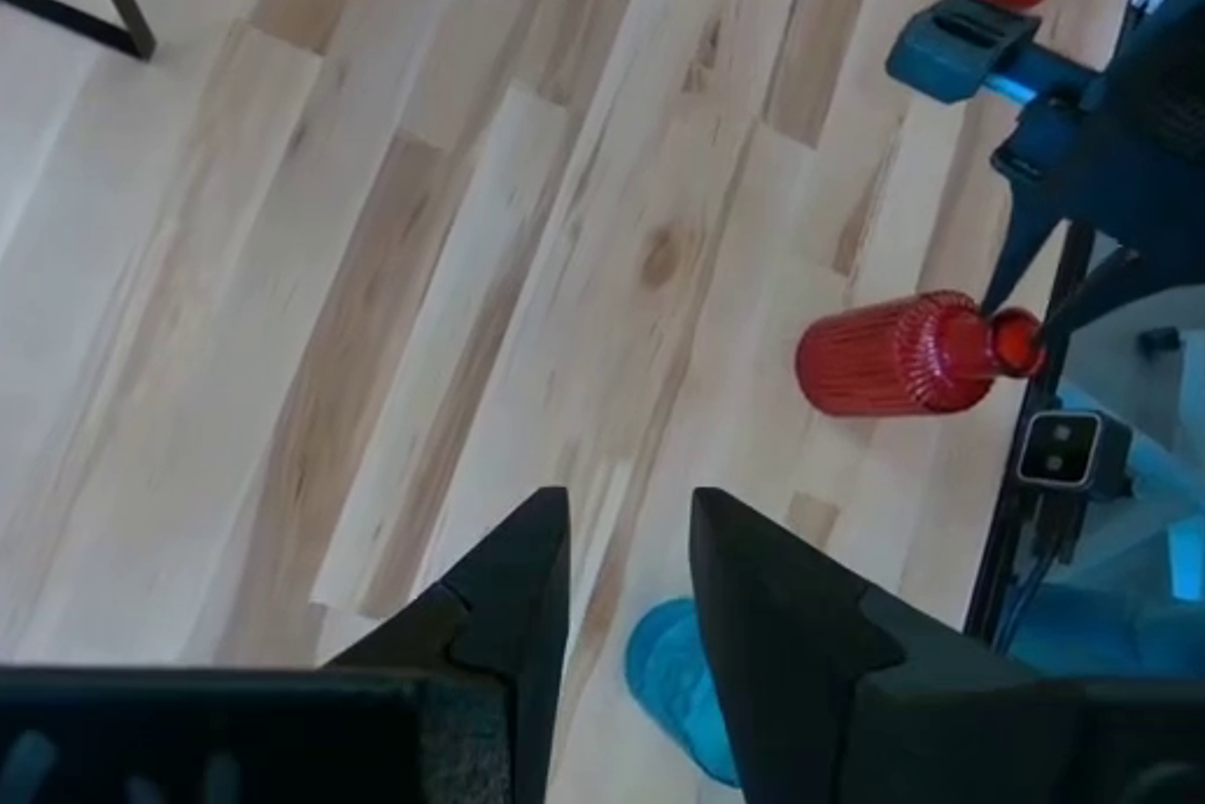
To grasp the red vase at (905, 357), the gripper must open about 5.3 cm.
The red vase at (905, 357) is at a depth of 33.9 cm.
